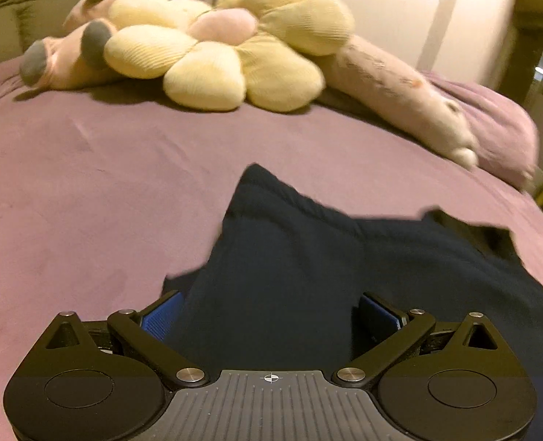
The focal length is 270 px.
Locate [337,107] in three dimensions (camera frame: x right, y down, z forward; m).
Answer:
(0.150, -0.259, 0.575)

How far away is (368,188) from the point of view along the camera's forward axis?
332 mm

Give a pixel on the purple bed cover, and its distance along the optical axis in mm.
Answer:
(87, 208), 203 mm

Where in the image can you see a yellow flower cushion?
(215,51)

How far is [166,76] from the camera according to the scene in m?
0.384

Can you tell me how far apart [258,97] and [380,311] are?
1.473 feet

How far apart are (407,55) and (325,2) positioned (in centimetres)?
160.6

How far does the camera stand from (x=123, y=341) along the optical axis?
74 mm

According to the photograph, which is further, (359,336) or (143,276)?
(143,276)

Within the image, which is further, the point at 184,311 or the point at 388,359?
the point at 184,311

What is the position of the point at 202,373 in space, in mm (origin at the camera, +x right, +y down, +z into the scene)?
(-18, 39, 61)

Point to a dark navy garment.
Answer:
[306, 266]

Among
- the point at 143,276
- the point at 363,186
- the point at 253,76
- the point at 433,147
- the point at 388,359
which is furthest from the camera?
the point at 433,147

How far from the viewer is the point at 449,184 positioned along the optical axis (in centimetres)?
42.3

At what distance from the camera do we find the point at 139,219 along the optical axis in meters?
0.210

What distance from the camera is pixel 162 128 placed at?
13.31 inches

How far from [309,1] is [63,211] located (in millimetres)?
575

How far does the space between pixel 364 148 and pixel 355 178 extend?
0.400ft

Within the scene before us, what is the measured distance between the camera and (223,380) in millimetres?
59

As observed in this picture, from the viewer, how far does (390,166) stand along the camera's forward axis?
406 millimetres
